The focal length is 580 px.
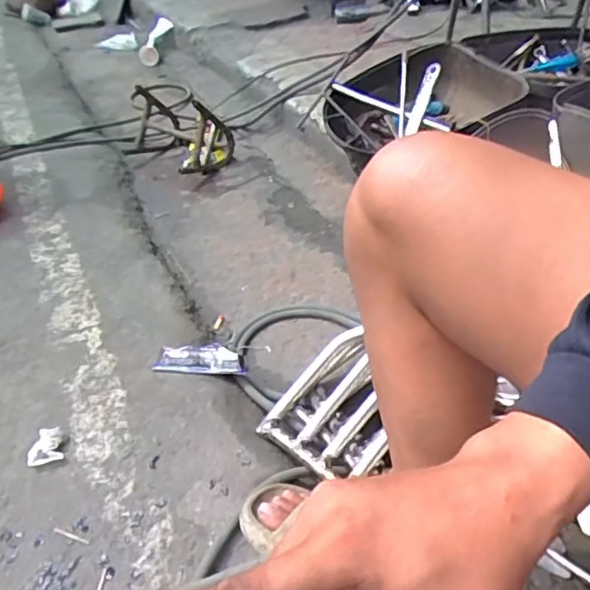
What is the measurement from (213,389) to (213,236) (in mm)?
538

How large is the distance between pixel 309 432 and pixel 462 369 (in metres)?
0.428

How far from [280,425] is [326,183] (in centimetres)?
81.3

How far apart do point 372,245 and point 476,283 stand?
0.088 meters

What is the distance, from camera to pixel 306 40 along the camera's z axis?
2.009m

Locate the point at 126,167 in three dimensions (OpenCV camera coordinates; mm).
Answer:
(-492, -371, 1699)

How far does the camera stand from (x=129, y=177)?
1.661 metres

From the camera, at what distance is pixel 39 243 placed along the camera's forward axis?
1321 mm

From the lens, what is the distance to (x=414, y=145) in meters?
0.419

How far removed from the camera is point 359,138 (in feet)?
3.835

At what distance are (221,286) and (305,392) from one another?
1.383ft

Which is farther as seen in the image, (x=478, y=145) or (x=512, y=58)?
(x=512, y=58)

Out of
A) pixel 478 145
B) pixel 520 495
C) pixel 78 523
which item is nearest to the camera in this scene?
pixel 520 495

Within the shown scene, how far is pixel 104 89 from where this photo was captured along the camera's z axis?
7.578ft

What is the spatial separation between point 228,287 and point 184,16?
5.654ft

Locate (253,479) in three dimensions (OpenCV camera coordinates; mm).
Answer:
(-58, 257, 810)

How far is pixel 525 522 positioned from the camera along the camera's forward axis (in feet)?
0.818

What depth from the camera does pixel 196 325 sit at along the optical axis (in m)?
1.110

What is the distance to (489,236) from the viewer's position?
38.1cm

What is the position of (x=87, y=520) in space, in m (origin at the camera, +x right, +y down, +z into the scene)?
(-0.273, 0.297, 0.767)

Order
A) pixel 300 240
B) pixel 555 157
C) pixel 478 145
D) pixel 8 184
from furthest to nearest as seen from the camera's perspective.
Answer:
pixel 8 184, pixel 300 240, pixel 555 157, pixel 478 145

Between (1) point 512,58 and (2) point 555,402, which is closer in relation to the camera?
(2) point 555,402

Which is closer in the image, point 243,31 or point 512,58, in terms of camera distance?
point 512,58
